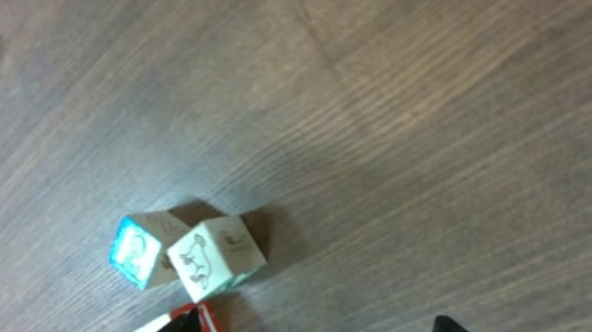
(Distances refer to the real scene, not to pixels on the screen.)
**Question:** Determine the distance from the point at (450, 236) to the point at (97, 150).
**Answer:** Estimated: 22.0 cm.

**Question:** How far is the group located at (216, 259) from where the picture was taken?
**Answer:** 20.1 cm or so.

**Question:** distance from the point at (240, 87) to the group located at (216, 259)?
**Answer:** Looks like 9.0 cm.

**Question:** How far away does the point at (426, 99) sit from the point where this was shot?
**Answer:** I'd estimate 18.7 cm.

